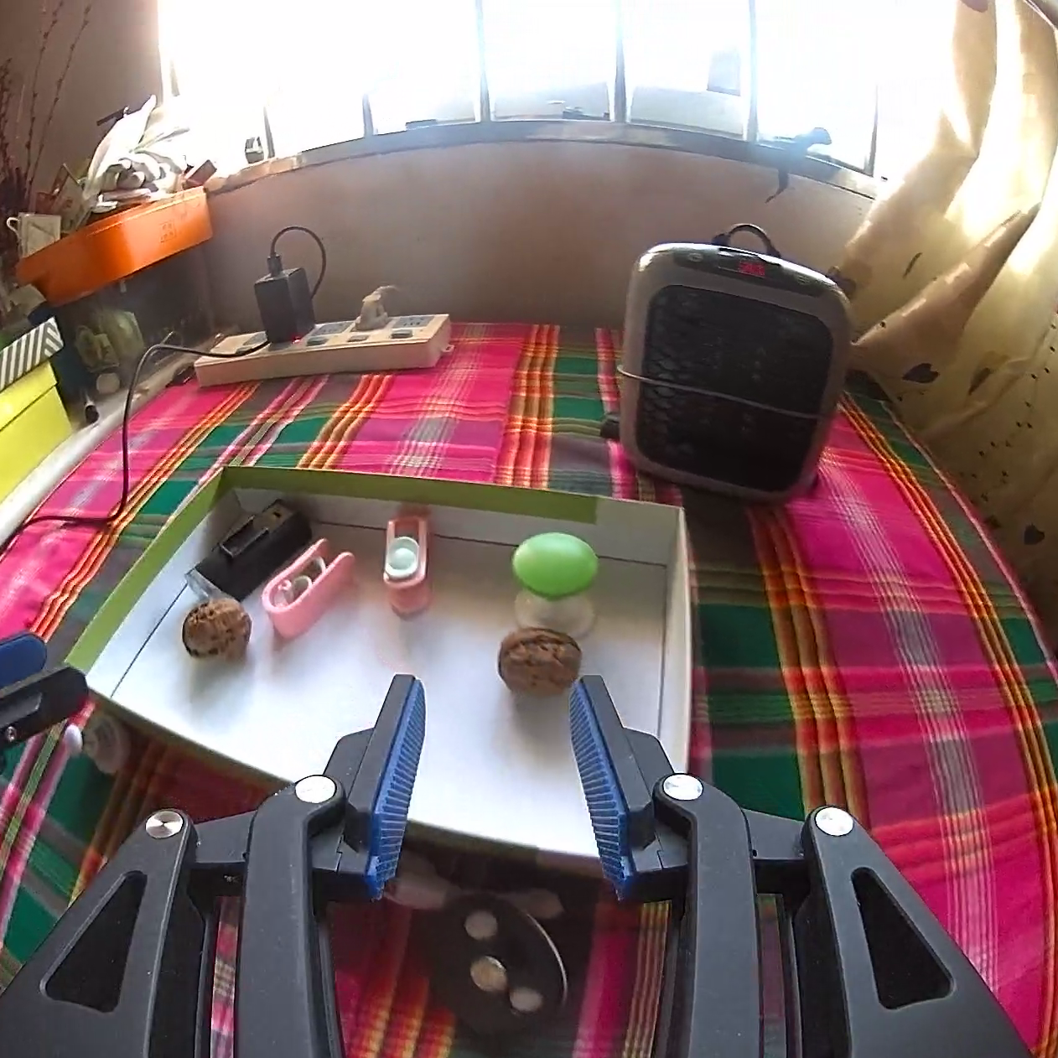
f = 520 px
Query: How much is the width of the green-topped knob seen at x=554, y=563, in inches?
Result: 1.3 in
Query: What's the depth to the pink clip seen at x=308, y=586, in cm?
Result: That's 22.2 cm.
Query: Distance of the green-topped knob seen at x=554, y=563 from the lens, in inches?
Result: I'd estimate 7.7 in.
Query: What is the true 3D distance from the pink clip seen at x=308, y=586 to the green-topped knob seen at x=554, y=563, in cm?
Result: It comes to 11.0 cm.
